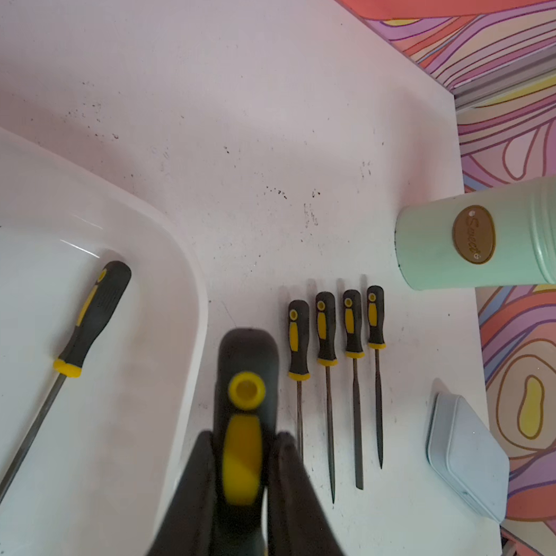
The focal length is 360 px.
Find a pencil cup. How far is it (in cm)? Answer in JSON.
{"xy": [487, 237], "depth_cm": 36.5}
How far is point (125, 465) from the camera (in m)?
0.193
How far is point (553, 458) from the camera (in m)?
0.550
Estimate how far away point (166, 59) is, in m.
0.264
